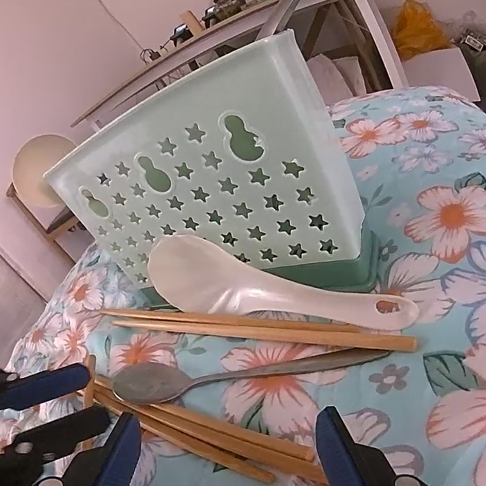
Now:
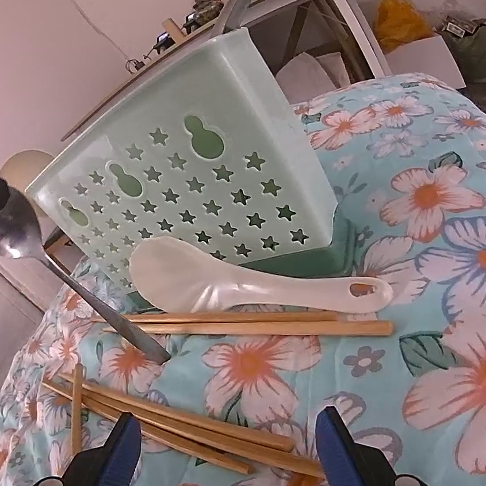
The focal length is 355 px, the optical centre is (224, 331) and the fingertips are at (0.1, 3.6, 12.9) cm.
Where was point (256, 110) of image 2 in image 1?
[300, 115]
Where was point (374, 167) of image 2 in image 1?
[398, 180]
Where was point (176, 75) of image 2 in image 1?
[220, 72]
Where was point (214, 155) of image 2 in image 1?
[251, 157]
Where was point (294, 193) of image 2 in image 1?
[329, 204]
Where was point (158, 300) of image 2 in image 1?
[175, 299]
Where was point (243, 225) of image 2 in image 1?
[272, 230]
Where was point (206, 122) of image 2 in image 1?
[247, 123]
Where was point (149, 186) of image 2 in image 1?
[179, 183]
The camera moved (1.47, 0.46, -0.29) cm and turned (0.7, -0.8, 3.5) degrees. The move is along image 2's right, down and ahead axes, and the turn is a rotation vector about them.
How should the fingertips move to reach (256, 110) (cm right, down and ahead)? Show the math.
Same point in image 1: (300, 115)
Lens distortion: too large to triangulate
Depth ≈ 13.0 cm
Right of the camera ≈ 1.3 cm
Down from the camera ≈ -9.5 cm
From the fingertips = (right, down, depth) - fingertips = (1.3, -9.5, 13.0) - (0.1, 3.6, 12.9) = (1.2, -13.1, 0.1) cm
If I closed now, would that point be between the fingertips? no
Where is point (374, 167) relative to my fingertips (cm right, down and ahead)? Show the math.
Same point in image 1: (398, 180)
Lens distortion: too large to triangulate
Depth ≈ 21.7 cm
Right of the camera ≈ 10.6 cm
Down from the camera ≈ -11.7 cm
From the fingertips = (right, down, depth) - fingertips = (10.6, -11.7, 21.7) - (0.1, 3.6, 12.9) = (10.5, -15.3, 8.8) cm
If I closed now, would that point be between the fingertips? no
